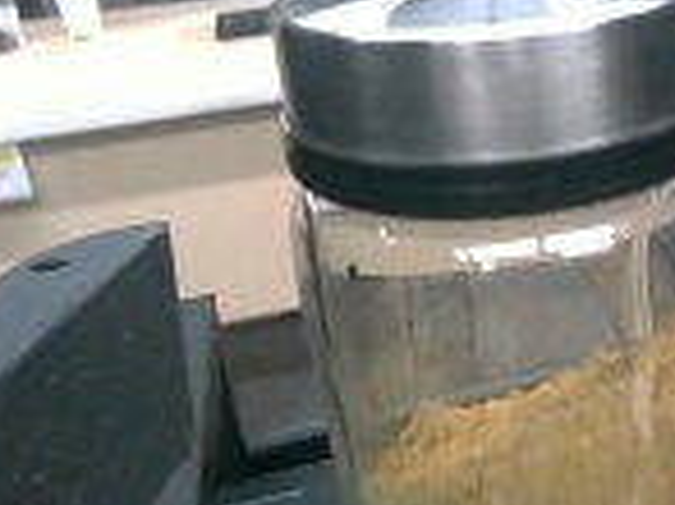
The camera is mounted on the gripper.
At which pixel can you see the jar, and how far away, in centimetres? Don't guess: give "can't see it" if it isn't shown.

(530, 360), 14 cm

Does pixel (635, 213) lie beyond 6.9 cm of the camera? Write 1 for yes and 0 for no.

1

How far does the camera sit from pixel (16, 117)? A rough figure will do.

158 cm.

